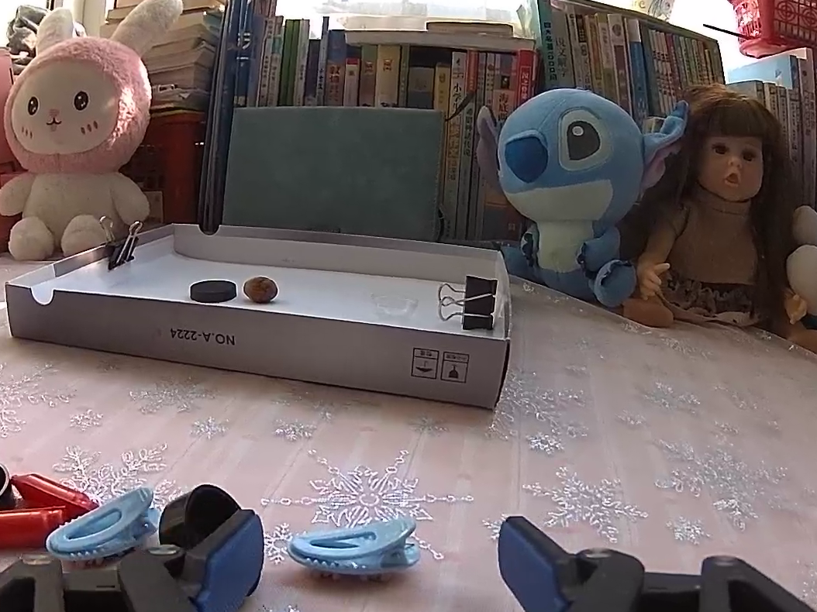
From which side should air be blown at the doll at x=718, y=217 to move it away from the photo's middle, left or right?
left
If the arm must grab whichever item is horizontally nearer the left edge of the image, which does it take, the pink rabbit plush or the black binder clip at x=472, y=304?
the pink rabbit plush
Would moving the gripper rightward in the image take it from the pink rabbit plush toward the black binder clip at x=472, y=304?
yes
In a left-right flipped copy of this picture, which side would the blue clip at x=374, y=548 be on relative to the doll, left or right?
right
